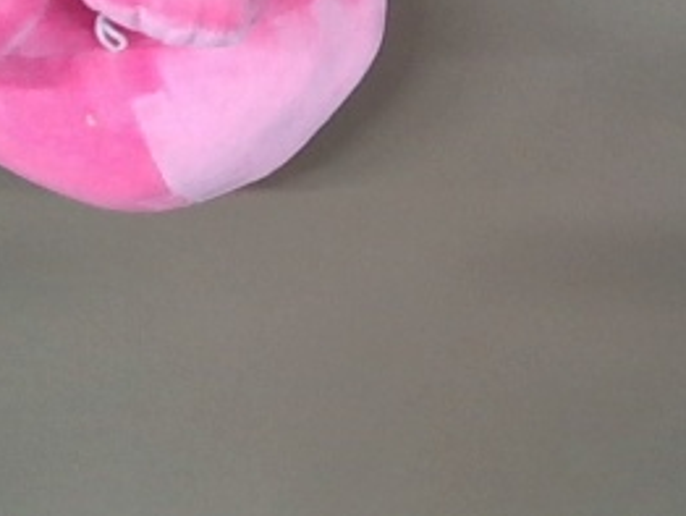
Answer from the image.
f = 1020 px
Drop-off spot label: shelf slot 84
What's the camera depth reading for the toy at pixel (129, 19)? No need to be exact.
about 285 mm
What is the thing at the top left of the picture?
a soft pink item, perhaps a plush toy
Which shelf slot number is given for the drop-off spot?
slot 84
distance from camera to the spot at (100, 250)? No need to be exact.
about 519 mm
Where along the depth axis is the spot at (244, 168), counting from the camera? No need to be exact.
about 397 mm
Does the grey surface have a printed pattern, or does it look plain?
it looks plain
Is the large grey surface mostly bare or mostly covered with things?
mostly bare
